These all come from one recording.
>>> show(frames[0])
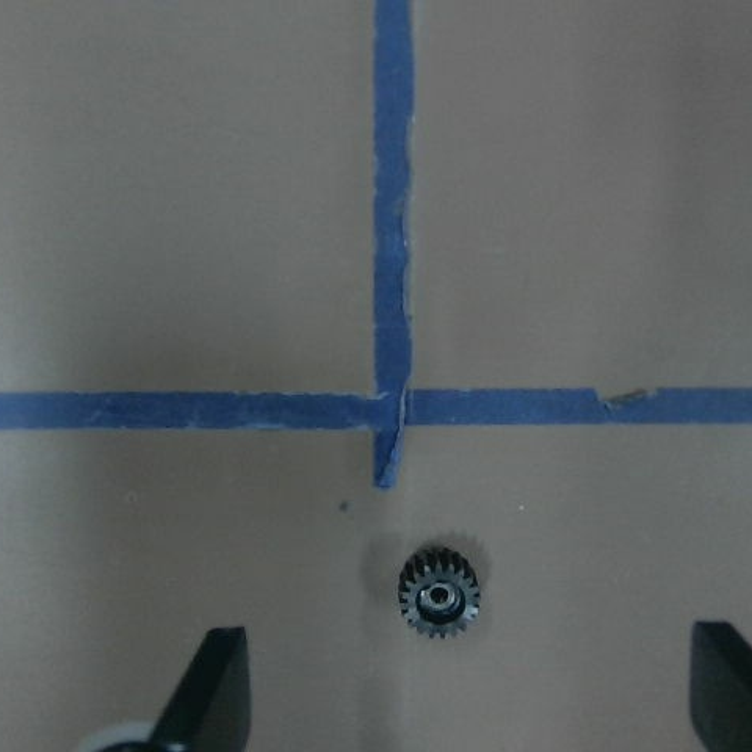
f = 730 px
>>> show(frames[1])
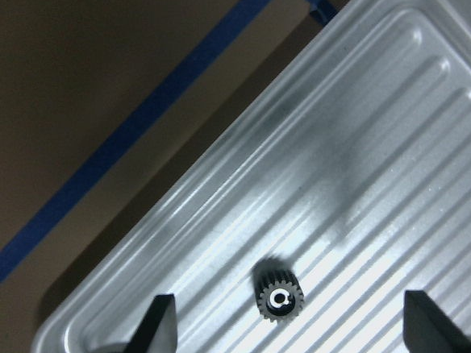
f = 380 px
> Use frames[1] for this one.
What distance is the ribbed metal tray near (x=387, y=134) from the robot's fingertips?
0.09 metres from the fingertips.
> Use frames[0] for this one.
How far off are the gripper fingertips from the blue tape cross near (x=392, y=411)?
My estimate: 0.06 metres.
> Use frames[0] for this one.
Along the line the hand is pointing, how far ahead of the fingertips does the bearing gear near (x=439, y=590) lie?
I'd say 0.04 metres.
